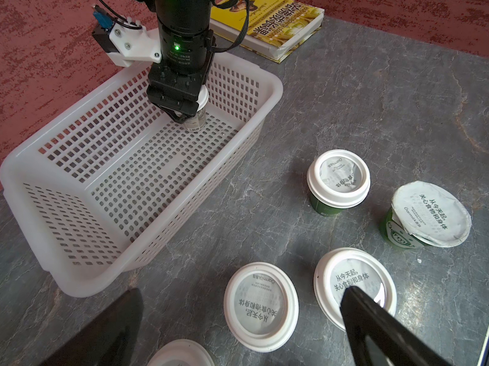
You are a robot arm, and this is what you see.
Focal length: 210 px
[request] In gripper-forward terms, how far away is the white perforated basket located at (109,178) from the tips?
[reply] approximately 27.8 cm
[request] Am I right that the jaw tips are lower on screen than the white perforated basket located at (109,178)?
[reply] yes
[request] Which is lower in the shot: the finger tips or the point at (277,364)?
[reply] the point at (277,364)
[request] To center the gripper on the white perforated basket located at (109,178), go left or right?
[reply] left
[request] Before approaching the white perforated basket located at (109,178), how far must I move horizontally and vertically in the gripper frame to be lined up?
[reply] 24.3 cm left; 8.1 cm down
